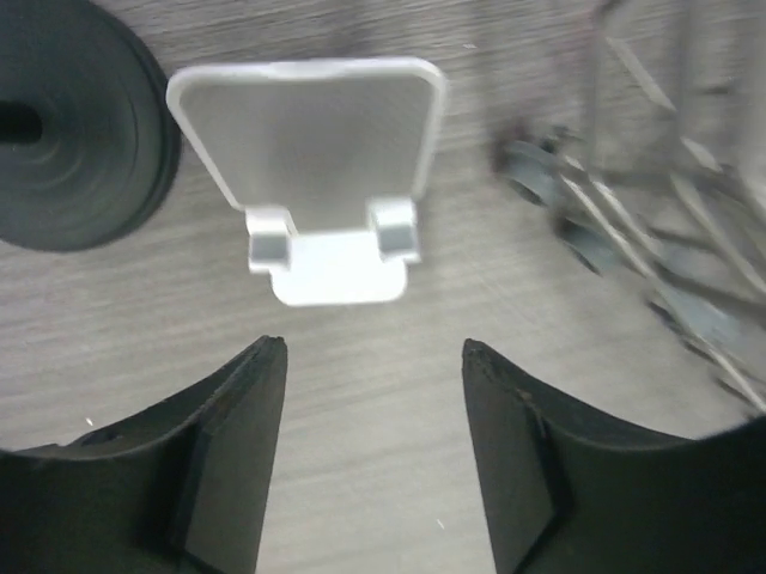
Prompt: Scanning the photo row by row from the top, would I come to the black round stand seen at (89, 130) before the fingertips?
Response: yes

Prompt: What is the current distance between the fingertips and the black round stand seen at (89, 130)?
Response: roughly 15.5 centimeters

